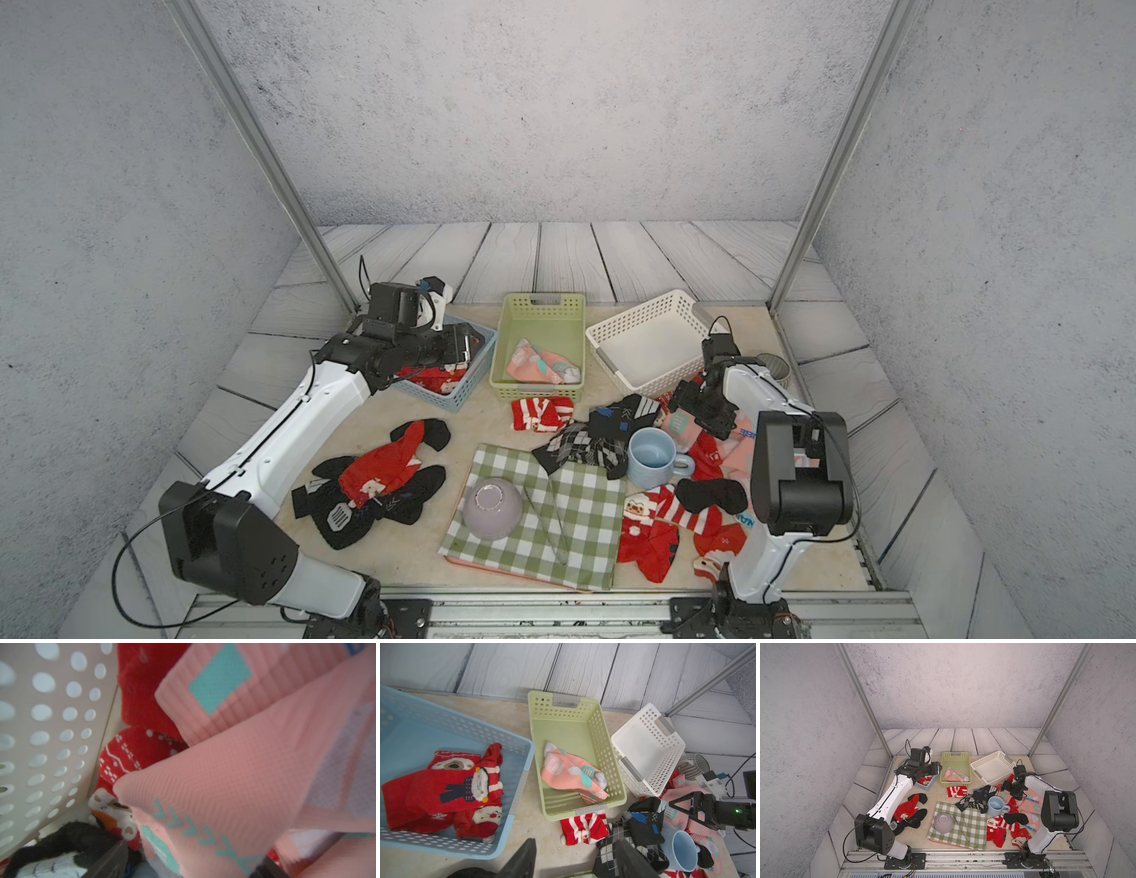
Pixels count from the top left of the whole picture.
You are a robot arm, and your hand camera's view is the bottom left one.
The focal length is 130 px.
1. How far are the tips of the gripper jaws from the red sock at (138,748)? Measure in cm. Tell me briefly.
From the fingertips, the distance to the red sock at (138,748) comes to 7.4 cm.
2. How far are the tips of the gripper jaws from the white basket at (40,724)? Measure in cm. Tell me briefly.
From the fingertips, the distance to the white basket at (40,724) comes to 11.3 cm.
